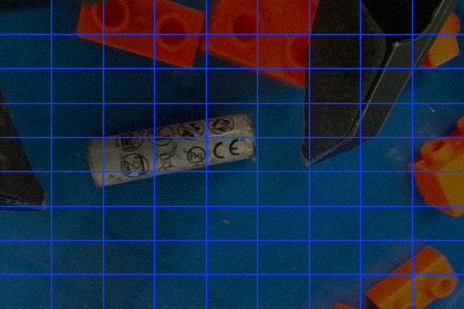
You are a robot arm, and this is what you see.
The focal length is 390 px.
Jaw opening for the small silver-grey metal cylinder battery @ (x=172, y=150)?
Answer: Roughly 1.4 cm
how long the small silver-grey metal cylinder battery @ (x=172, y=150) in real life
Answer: Roughly 4.9 cm
